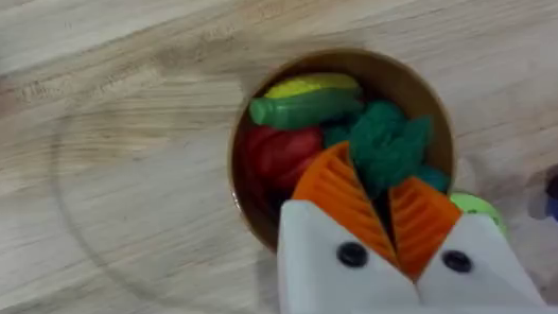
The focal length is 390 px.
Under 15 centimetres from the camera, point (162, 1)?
no

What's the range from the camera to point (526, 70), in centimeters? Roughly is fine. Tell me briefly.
About 36 centimetres.

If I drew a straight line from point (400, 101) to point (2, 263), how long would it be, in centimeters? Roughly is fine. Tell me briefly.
Just about 35 centimetres.

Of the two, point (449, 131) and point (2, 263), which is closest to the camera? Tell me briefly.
The closer one is point (449, 131).

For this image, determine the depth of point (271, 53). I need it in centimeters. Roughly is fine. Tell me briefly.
Close to 34 centimetres.

